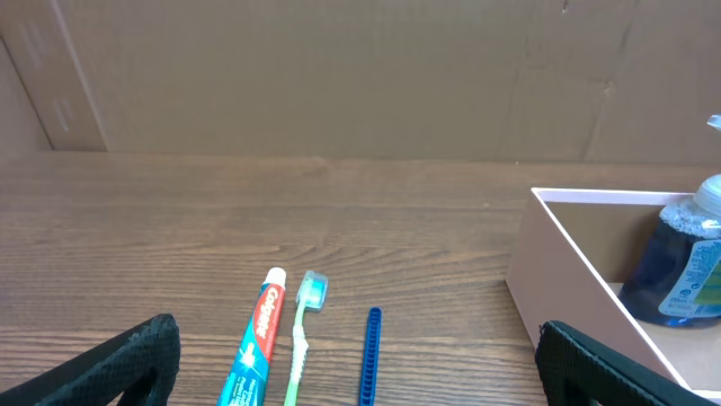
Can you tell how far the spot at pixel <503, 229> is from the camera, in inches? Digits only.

17.4

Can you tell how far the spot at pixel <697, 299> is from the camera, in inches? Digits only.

11.5

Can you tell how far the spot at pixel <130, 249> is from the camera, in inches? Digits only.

15.4

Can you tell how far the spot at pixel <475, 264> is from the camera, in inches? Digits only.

15.1

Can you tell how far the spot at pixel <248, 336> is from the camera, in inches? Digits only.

10.9

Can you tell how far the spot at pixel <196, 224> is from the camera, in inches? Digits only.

17.2

